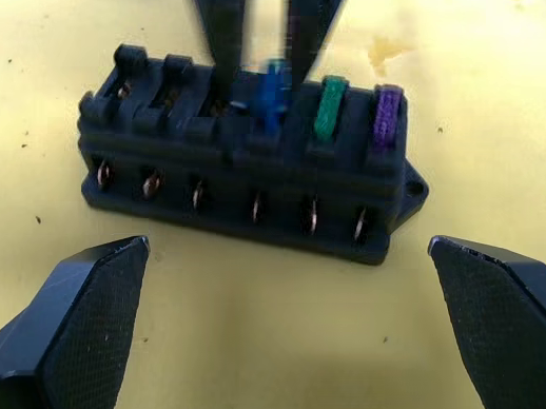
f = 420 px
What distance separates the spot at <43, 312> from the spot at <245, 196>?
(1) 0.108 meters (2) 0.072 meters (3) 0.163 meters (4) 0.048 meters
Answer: (2) 0.072 meters
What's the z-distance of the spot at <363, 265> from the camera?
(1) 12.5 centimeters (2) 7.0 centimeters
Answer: (1) 12.5 centimeters
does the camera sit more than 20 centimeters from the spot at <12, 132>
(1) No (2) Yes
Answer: (1) No
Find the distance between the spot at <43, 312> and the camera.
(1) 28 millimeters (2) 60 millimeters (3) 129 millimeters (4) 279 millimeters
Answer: (2) 60 millimeters
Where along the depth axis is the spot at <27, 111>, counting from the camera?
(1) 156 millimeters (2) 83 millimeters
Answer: (1) 156 millimeters
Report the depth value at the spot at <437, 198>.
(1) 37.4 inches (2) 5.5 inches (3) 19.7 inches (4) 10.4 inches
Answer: (2) 5.5 inches
